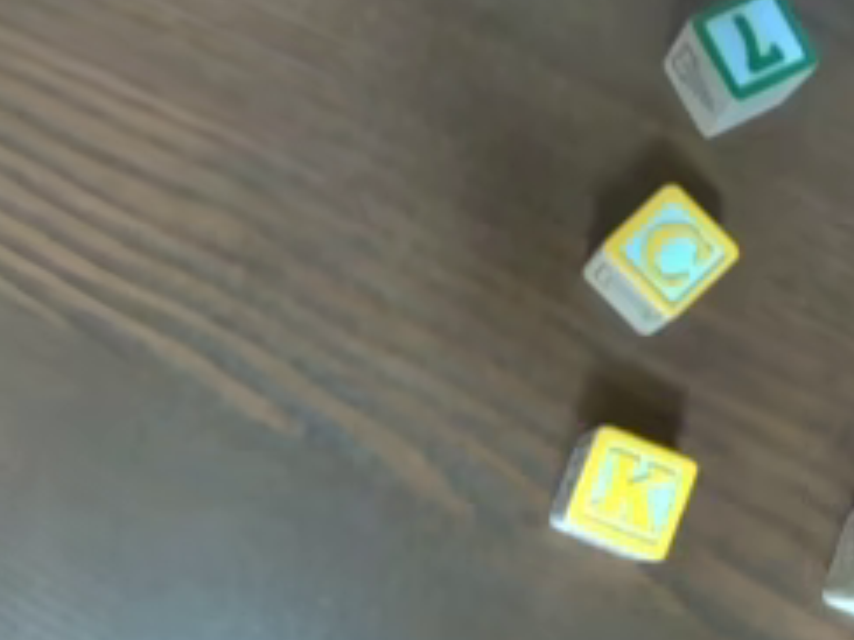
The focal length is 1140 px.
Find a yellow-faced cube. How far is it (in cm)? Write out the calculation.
Position in the image: (670, 253)
Endpoints: (612, 306), (707, 217)
Span in the image = √((707 − 612)² + (306 − 217)²) = 130 px
Real span ≈ 3.8 cm
Distance = focal length × real span / span in the image = 1140 × 3.8 / 130 = 33.3 cm
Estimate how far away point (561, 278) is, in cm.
35.8
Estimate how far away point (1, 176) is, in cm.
36.1
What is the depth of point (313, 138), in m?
0.364
